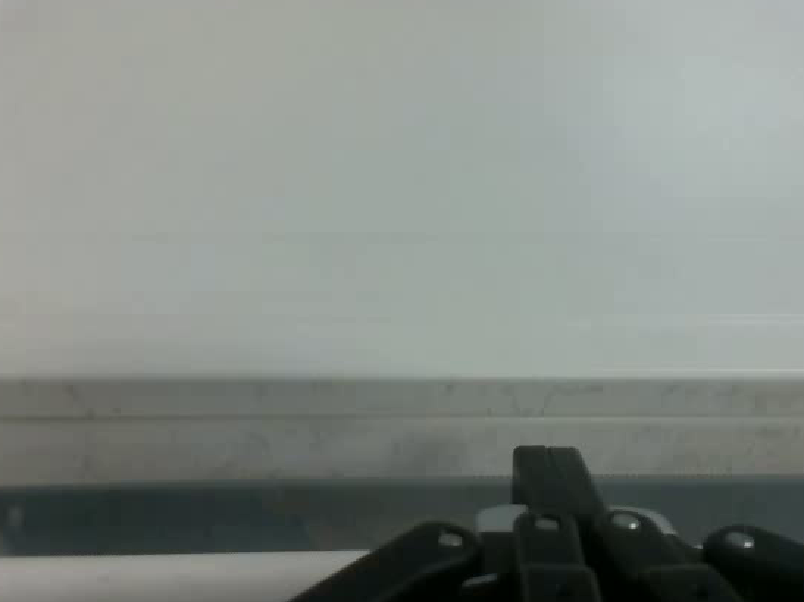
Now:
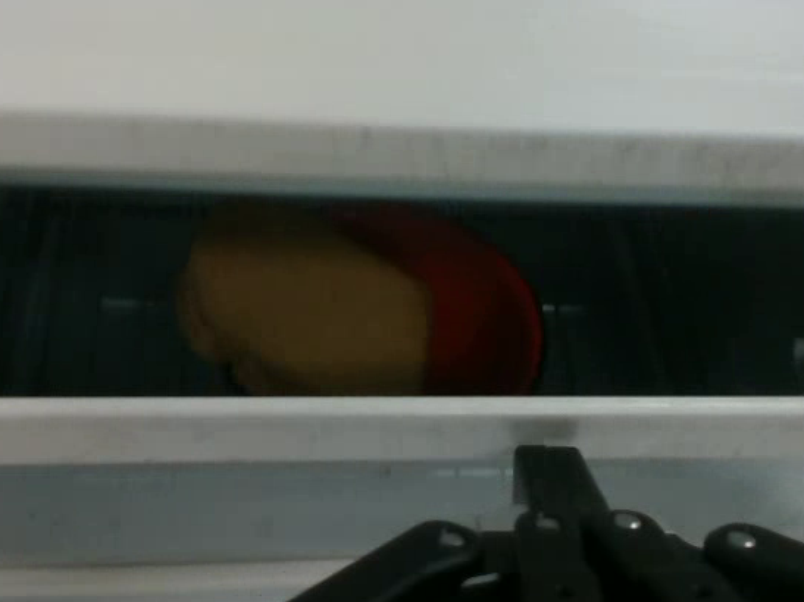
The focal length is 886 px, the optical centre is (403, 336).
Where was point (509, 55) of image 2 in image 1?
[573, 319]
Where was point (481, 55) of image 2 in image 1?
[550, 320]
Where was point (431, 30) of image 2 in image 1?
[508, 299]
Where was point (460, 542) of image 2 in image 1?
on the gripper
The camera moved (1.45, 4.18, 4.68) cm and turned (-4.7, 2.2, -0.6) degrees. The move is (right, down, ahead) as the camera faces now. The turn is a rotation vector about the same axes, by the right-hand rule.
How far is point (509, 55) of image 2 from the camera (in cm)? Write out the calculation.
Match in image 1: (573, 319)
Lens distortion: small
With the camera's turn undone = (573, 319) rotated by (4.7, -2.2, 0.6) degrees = (539, 248)
Disparity in y = 248 − 55 = 193 px
Pixels from centre = 248 − 336 = -88 px
Depth = (focal length × move down − pixels from centre × move ahead) / disparity = (886 × 4.18 − (-88) × 4.68) / 193 = (3703.48 − (-411.84)) / 193 = 4115.32 / 193 = 21.3 cm
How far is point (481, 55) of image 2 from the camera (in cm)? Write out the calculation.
Match in image 1: (550, 320)
Lens distortion: small
With the camera's turn undone = (550, 320) rotated by (4.7, -2.2, 0.6) degrees = (516, 249)
Disparity in y = 249 − 55 = 194 px
Pixels from centre = 249 − 336 = -87 px
Depth = (focal length × move down − pixels from centre × move ahead) / disparity = (886 × 4.18 − (-87) × 4.68) / 194 = (3703.48 − (-407.16)) / 194 = 4110.64 / 194 = 21.2 cm
